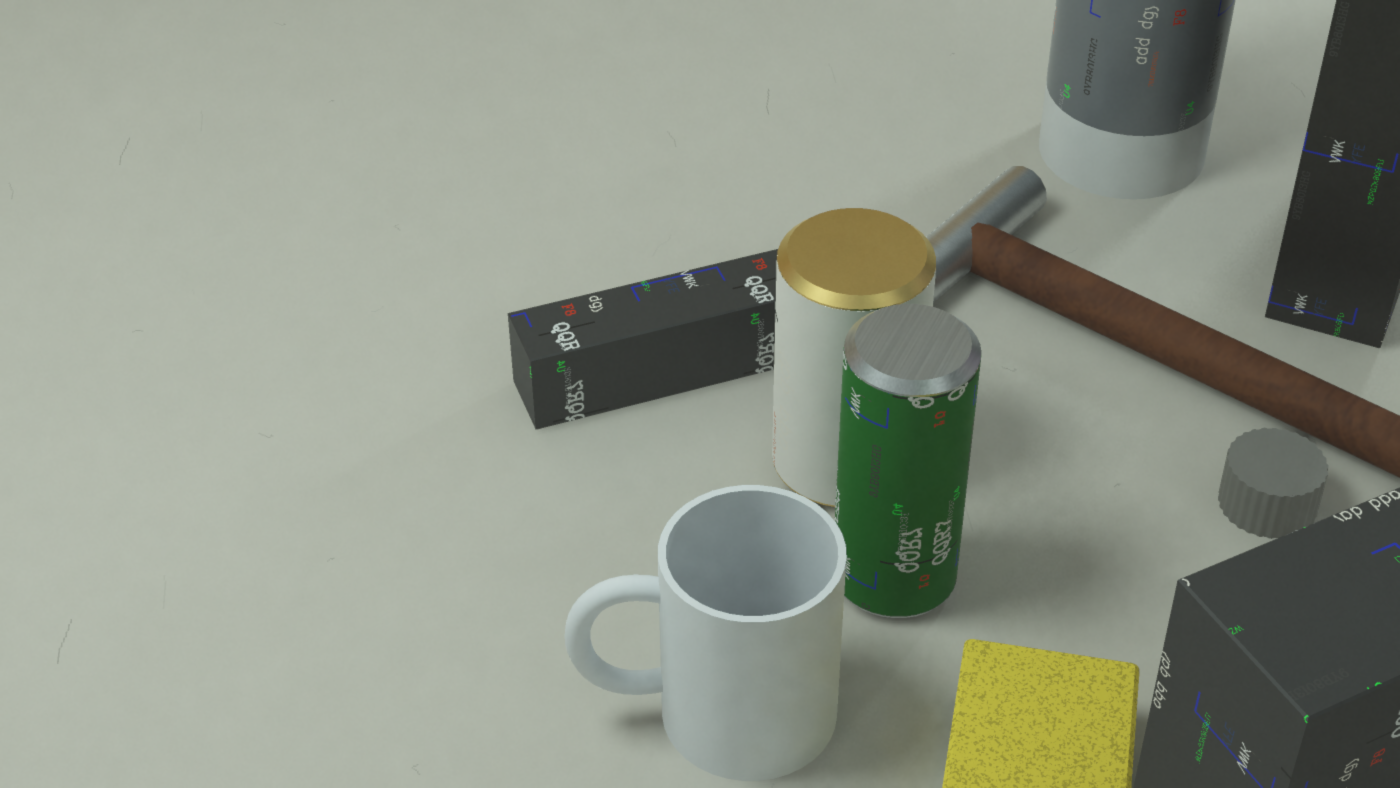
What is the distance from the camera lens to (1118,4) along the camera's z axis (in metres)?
1.04

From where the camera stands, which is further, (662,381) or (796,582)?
(662,381)

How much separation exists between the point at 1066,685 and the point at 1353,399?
229mm

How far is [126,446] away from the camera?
0.98m

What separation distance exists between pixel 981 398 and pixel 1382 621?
0.39m

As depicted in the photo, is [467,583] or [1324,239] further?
[1324,239]

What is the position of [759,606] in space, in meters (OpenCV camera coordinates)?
(0.024, 0.086, 0.868)

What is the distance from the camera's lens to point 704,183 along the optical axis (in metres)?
1.12

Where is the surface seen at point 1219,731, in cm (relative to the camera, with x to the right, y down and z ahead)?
(15.5, 10.0, 63.8)

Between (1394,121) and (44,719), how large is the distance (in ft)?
2.06

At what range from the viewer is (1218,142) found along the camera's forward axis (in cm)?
114.8

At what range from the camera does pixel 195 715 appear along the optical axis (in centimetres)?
86.3

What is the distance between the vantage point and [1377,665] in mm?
606

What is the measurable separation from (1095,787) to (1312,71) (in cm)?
55.5

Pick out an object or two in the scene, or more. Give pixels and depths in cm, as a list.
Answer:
- hammer (1149, 322): 100.3 cm
- cap (1272, 482): 92.1 cm

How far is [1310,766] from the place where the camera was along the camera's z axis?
0.61 metres

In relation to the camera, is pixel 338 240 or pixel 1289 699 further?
pixel 338 240

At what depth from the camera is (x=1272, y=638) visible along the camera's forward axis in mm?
614
